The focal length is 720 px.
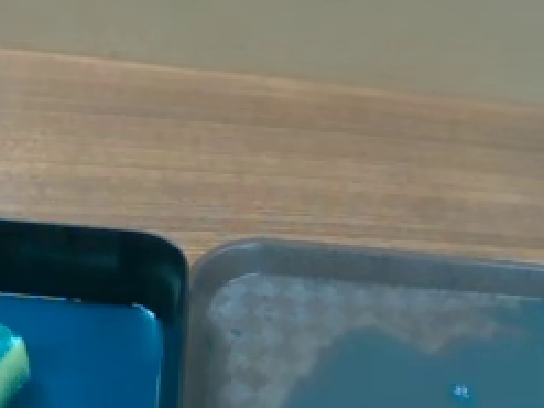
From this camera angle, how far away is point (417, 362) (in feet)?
1.17

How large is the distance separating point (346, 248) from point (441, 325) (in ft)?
0.21

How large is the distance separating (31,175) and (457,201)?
28.2 cm

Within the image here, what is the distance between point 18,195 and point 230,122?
177 mm

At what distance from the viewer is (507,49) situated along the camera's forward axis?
2.068 feet

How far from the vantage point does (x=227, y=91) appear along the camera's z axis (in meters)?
0.58

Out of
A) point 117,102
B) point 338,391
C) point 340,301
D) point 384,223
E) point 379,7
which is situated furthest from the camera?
point 379,7

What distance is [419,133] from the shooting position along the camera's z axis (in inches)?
22.80

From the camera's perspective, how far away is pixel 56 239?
0.33 meters

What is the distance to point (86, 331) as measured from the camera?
0.34m

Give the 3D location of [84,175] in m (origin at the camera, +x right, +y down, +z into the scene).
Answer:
(-0.117, -0.018, 0.448)

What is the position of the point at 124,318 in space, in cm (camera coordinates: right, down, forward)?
(-7.0, 5.4, 34.6)

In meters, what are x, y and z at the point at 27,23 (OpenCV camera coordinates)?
(-0.200, -0.148, 0.575)

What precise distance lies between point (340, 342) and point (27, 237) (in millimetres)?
159

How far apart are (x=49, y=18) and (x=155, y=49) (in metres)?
0.09

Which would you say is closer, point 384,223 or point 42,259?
point 42,259

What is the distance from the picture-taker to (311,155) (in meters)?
0.52

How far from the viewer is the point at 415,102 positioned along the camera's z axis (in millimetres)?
629

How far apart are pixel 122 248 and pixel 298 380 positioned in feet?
0.33

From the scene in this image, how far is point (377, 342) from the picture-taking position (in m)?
0.36

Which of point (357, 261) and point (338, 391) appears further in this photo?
point (357, 261)

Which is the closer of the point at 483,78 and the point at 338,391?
the point at 338,391

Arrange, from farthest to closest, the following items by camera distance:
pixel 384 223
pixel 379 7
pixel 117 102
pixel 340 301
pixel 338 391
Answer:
pixel 379 7 > pixel 117 102 > pixel 384 223 > pixel 340 301 > pixel 338 391
